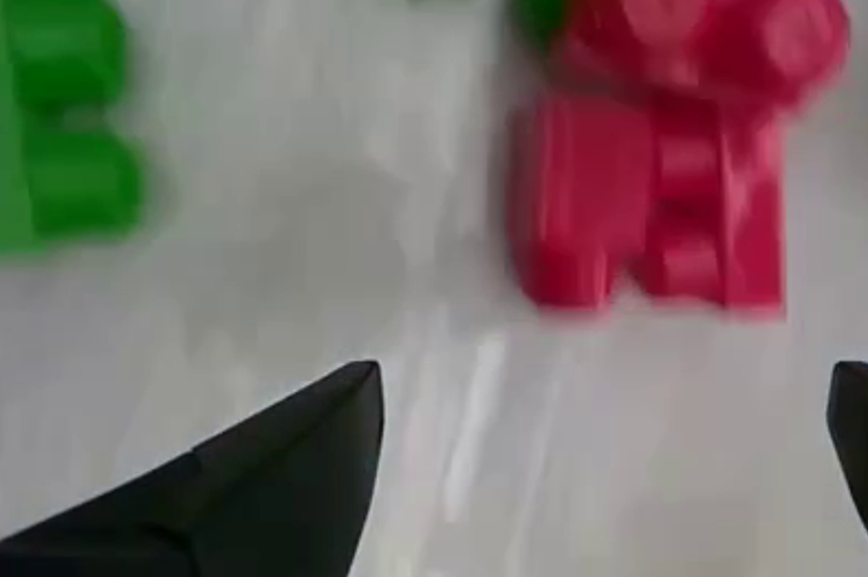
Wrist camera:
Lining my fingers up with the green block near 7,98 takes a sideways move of 12 centimeters to the left.
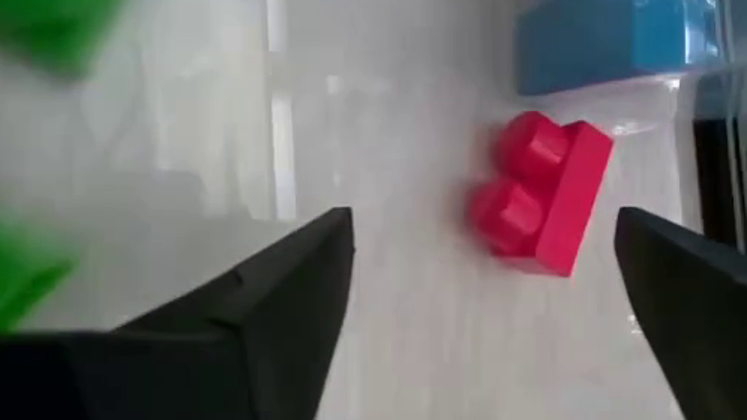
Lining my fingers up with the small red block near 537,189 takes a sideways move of 3 centimeters to the right.
